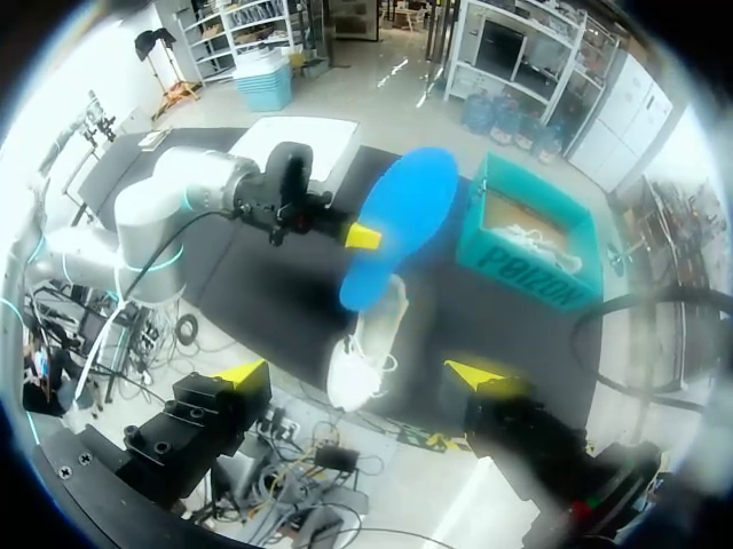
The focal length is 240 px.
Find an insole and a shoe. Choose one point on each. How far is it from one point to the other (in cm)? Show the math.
Insole: at (395, 222), depth ≈ 26.6 cm
Shoe: at (365, 349), depth ≈ 43.5 cm
Gap across the image ≈ 19.7 cm
Depth gap = 43.5 − 26.6 = 16.9 cm
Distance = √(gap across the image² + depth gap²) = √(19.7² + 16.9²) = 26.0 cm
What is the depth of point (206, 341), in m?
1.247
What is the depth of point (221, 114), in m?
2.190
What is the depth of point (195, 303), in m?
0.548
